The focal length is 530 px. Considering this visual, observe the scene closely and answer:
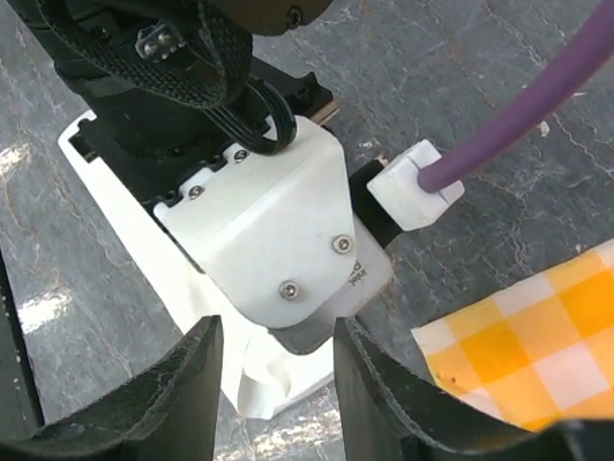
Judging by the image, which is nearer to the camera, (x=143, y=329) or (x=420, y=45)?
(x=420, y=45)

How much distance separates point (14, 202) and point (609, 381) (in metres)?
0.38

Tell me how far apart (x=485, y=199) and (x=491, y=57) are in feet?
0.25

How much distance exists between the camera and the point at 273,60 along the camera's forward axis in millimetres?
327

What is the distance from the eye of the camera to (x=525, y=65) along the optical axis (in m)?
0.29

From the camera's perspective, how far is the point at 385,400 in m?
0.09

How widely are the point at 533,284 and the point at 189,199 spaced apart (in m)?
0.18

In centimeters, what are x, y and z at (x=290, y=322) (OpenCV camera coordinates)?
(-0.5, 2.6, 14.9)

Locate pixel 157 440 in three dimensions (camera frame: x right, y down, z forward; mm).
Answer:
(-21, 30, 72)

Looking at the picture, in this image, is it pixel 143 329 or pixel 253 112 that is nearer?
pixel 253 112

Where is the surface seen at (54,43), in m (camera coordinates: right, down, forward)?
(-0.076, -0.056, 0.158)

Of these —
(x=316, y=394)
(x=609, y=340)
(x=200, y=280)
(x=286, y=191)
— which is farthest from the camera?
(x=200, y=280)

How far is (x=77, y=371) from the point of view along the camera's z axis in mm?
336

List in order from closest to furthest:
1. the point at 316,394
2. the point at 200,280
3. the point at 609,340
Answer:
the point at 609,340
the point at 316,394
the point at 200,280

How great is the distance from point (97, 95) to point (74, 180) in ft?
0.67

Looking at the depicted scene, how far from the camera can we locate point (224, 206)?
159 mm

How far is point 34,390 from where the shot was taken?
34.4 centimetres

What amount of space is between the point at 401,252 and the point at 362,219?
0.454ft

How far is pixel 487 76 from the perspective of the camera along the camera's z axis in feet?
0.96

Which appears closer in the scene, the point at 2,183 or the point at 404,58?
the point at 404,58

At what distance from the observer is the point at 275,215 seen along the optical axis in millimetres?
149

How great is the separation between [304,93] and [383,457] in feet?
0.47

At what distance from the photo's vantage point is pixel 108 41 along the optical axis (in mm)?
134
